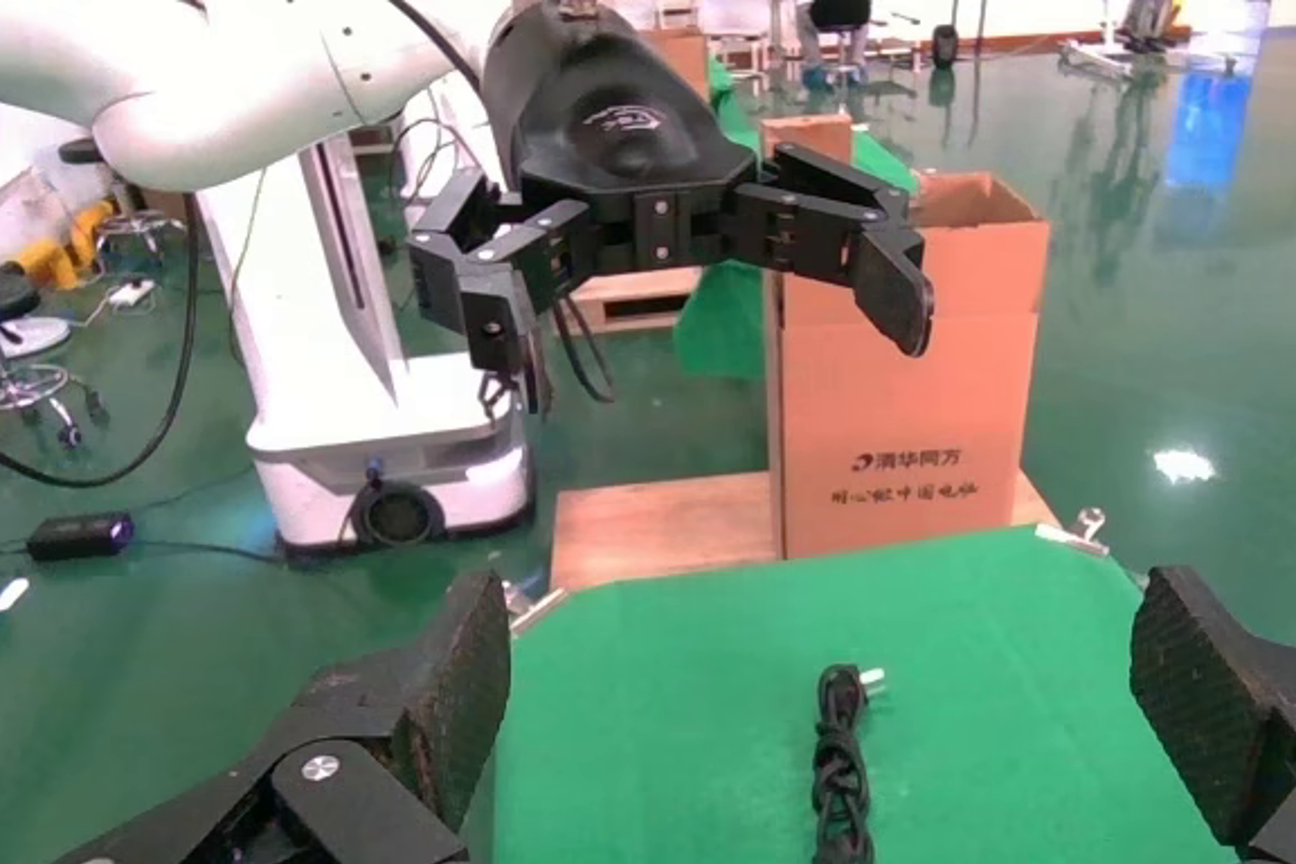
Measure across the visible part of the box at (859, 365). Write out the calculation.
Physical size ≈ 41.6 cm
Endpoints: (767, 368), (1031, 361)
Apparent size = √((1031 - 767)² + (368 - 361)²) = 264 px
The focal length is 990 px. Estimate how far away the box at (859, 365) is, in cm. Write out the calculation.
Distance = focal length × physical size / apparent size = 990 × 41.6 / 264 = 156.0 cm
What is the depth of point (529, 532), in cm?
228.1
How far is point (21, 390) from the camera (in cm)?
289.2
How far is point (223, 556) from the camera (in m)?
2.26
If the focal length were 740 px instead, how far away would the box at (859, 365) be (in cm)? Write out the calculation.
Distance = focal length × physical size / apparent size = 740 × 41.6 / 264 = 116.6 cm
